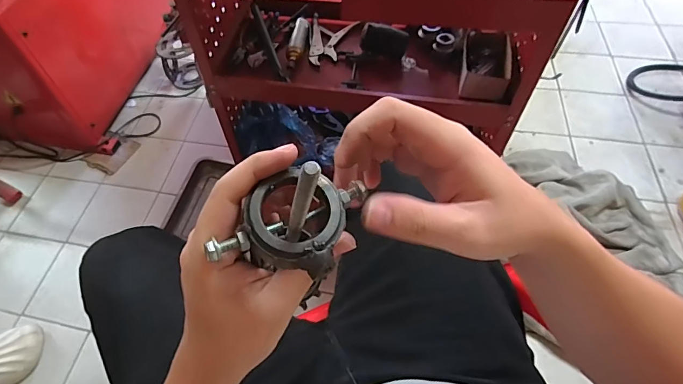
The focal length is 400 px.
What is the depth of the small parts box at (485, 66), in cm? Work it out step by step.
Edge pixels: (486, 31), (486, 101)
True size ≈ 15.2 cm
Size in pixels = 101 - 31 = 70 px
Depth = focal length × true size / size in pixels = 400 × 15.2 / 70 = 86.9 cm
